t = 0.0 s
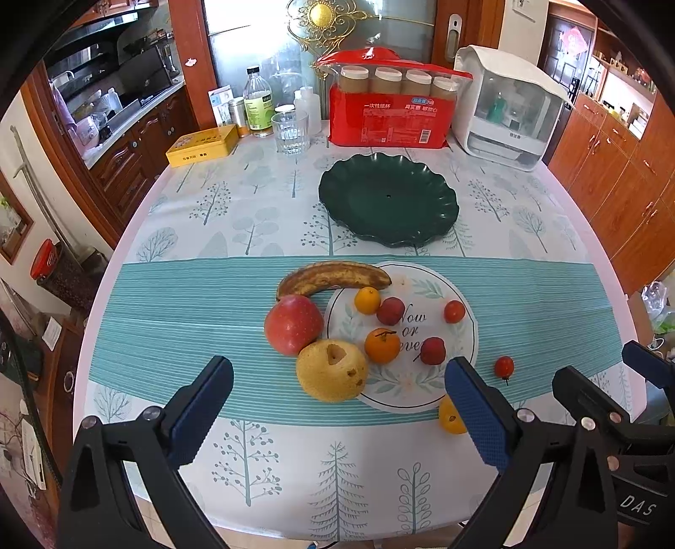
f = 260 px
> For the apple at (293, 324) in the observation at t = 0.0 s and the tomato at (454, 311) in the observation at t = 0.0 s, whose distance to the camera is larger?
The tomato.
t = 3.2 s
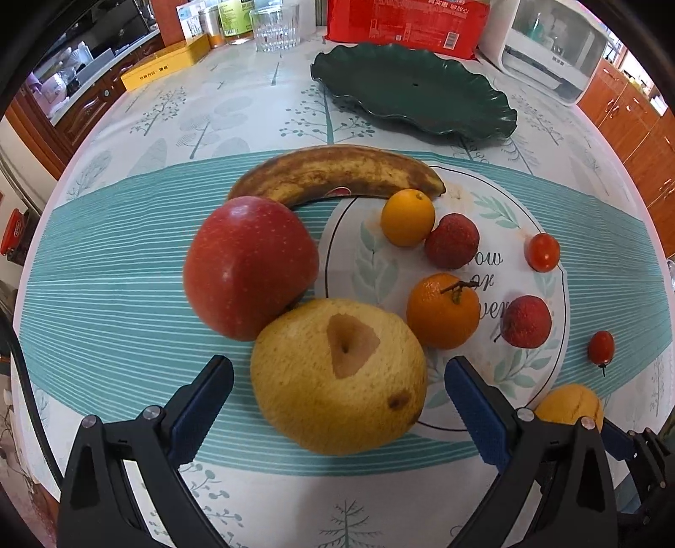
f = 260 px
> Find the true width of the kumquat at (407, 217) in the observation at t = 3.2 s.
Around 3.0 cm.
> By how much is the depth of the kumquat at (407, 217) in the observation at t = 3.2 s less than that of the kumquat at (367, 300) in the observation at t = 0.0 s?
16.5 cm.
